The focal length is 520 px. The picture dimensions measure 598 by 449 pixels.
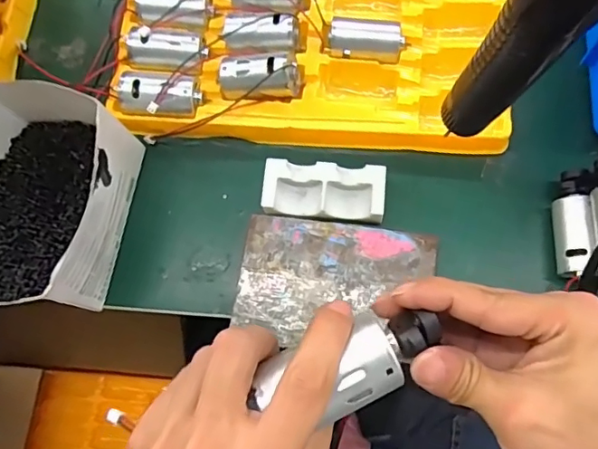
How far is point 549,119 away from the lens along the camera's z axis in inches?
16.52

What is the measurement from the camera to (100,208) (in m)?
0.372

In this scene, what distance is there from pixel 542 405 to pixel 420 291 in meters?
0.064

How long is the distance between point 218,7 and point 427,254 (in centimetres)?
28.1

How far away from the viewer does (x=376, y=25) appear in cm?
41.7

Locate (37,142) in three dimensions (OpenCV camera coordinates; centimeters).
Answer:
(-20.1, -6.4, 42.9)

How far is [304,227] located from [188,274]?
101 millimetres

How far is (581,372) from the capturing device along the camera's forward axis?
0.628 feet

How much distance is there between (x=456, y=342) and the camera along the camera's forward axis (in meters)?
0.243

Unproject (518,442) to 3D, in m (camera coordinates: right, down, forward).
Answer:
(0.085, 0.084, 0.191)

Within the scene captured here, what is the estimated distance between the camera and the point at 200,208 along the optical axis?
1.416 ft

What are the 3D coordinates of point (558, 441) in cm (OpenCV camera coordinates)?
(9.8, 8.2, 18.5)

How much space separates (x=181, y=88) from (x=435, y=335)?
0.299 metres

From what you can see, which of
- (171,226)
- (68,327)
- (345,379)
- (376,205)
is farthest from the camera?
(68,327)

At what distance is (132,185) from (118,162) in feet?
0.137

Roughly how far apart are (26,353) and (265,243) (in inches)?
27.60

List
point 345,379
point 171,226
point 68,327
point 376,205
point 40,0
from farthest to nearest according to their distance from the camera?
point 68,327, point 40,0, point 171,226, point 376,205, point 345,379

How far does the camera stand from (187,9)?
1.455ft

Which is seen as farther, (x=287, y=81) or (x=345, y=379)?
(x=287, y=81)

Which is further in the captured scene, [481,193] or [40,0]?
[40,0]

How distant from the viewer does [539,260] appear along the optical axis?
1.302 feet

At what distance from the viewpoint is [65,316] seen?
90.9 centimetres

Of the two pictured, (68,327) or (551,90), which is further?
(68,327)
